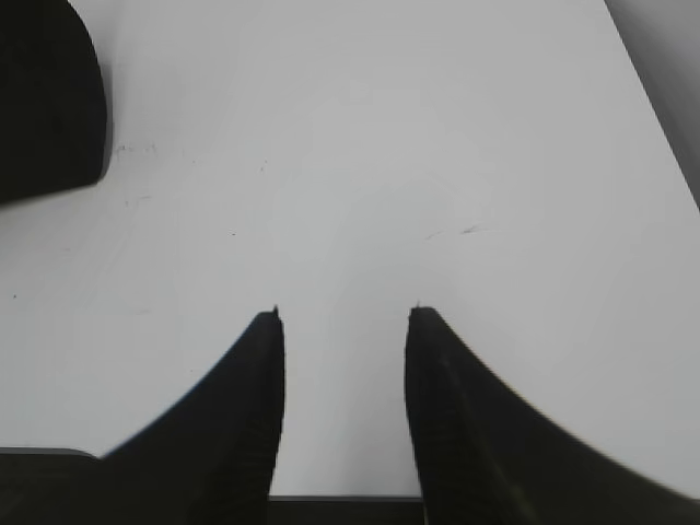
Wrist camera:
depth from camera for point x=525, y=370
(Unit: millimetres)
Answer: I'd estimate 336 millimetres.
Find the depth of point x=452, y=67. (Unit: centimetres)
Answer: I'd estimate 48.1 centimetres.
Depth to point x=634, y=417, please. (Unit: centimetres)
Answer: About 32.0 centimetres from the camera.
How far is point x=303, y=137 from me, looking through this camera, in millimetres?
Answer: Looks like 440 millimetres.
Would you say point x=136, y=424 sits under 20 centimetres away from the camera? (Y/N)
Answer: N
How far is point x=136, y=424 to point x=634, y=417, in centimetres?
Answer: Approximately 29.6 centimetres.
